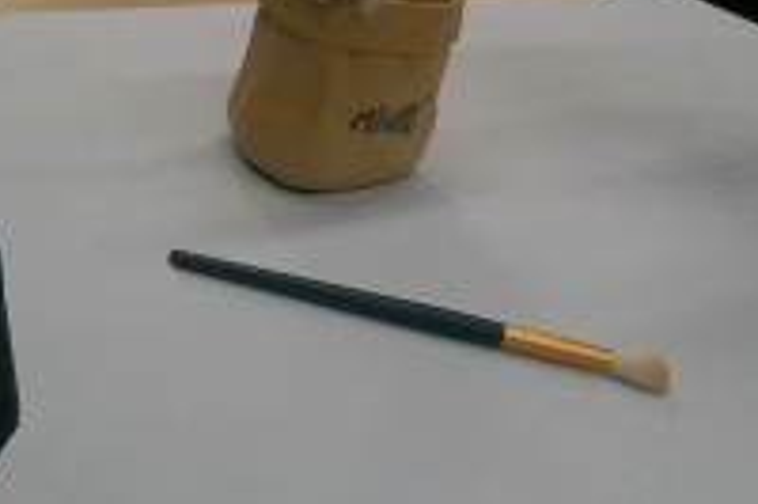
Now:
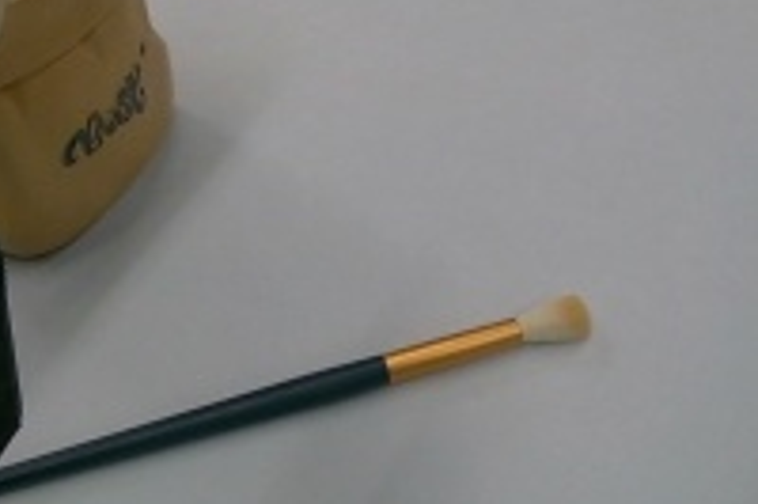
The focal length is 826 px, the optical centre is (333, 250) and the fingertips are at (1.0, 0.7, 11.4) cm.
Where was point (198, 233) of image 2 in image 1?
[403, 227]
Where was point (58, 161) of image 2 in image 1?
[348, 121]
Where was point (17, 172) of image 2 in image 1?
[323, 108]
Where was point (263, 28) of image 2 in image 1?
[497, 161]
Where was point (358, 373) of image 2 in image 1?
[481, 325]
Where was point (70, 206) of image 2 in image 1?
[334, 163]
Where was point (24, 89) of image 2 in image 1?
[360, 59]
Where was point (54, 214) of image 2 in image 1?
[323, 160]
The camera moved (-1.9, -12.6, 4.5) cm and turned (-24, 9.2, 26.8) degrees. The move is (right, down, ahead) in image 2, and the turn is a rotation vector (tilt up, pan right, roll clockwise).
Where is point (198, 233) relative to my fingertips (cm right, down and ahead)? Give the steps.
In image 1: (403, 227)
Lens distortion: small
Without the rotation = (403, 227) rotated by (24, -9.2, -26.8) degrees = (166, -134)
Disparity in y = -134 - 233 = -367 px
Pixels from centre = -134 - 250 = -384 px
Depth = (focal length × move down - pixels from centre × move ahead) / disparity = (826 × (-12.6) - (-384) × 4.5) / (-367) = (-10407.6 - (-1728)) / (-367) = -8679.6 / (-367) = 23.7 cm
Right of the camera = (x - centre x) × depth / focal length = (198 - 333) × 23.7 / 826 = -3.9 cm
Down from the camera = (y - centre y) × depth / focal length = (233 - 250) × 23.7 / 826 = -0.5 cm
From the fingertips = (right, down, depth) - fingertips = (-3.9, -0.5, 23.7) - (1.0, 0.7, 11.4) = (-4.9, -1.2, 12.3) cm
Is that point where the fingertips would close? no
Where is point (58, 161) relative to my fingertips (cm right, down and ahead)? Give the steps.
In image 1: (348, 121)
Lens distortion: small
Without the rotation = (348, 121) rotated by (24, -9.2, -26.8) degrees = (46, -232)
Disparity in y = -232 - 161 = -393 px
Pixels from centre = -232 - 250 = -482 px
Depth = (focal length × move down - pixels from centre × move ahead) / disparity = (826 × (-12.6) - (-482) × 4.5) / (-393) = (-10407.6 - (-2169)) / (-393) = -8238.6 / (-393) = 21.0 cm
Right of the camera = (x - centre x) × depth / focal length = (58 - 333) × 21.0 / 826 = -7.0 cm
Down from the camera = (y - centre y) × depth / focal length = (161 - 250) × 21.0 / 826 = -2.3 cm
From the fingertips = (right, down, depth) - fingertips = (-7.0, -2.3, 21.0) - (1.0, 0.7, 11.4) = (-8.0, -3.0, 9.6) cm
Is that point where the fingertips would close? no
